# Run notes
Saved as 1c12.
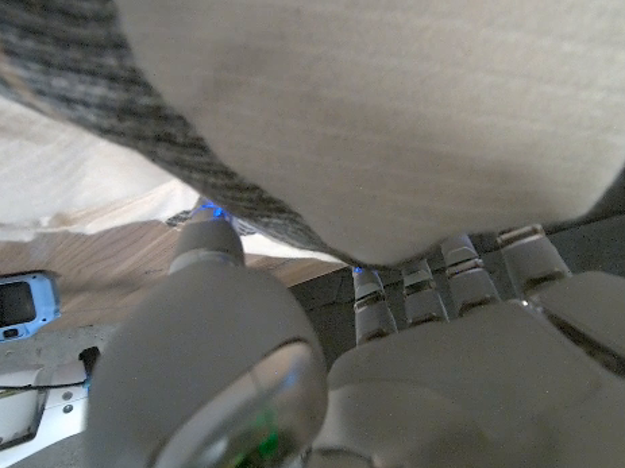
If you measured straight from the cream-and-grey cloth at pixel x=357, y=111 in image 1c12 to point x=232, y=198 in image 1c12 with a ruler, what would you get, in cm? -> 4.4 cm
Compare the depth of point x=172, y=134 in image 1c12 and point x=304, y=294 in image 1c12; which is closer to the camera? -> point x=172, y=134 in image 1c12
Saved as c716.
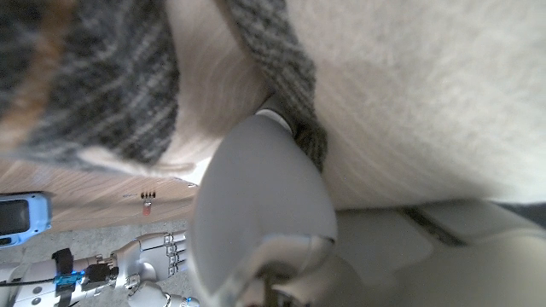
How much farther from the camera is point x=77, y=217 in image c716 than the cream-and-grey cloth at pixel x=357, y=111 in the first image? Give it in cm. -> 40.9 cm
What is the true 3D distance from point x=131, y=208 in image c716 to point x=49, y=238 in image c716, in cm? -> 41.6 cm
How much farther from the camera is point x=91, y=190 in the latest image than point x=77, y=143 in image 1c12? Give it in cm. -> 17.2 cm
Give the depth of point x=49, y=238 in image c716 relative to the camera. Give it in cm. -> 63.0 cm
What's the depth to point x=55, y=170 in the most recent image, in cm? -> 22.1 cm
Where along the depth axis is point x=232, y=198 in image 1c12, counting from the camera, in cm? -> 9.0 cm
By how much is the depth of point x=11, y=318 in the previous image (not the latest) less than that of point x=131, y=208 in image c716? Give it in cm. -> 15.5 cm
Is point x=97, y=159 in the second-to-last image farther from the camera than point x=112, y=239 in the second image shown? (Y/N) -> N
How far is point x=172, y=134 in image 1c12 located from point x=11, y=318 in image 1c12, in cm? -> 39.1 cm
